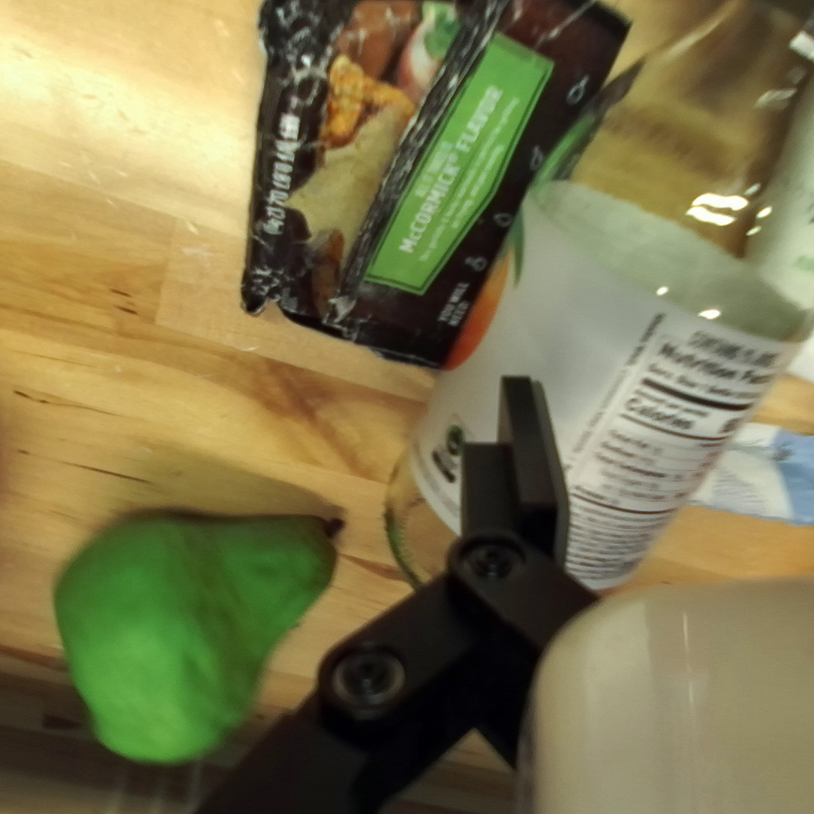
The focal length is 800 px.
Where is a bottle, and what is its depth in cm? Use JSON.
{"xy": [659, 286], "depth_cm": 16.0}
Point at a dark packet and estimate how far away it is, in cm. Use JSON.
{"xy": [427, 94], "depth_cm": 18.7}
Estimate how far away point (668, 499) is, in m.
0.18
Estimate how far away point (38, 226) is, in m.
0.22
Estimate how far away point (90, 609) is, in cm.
22.9
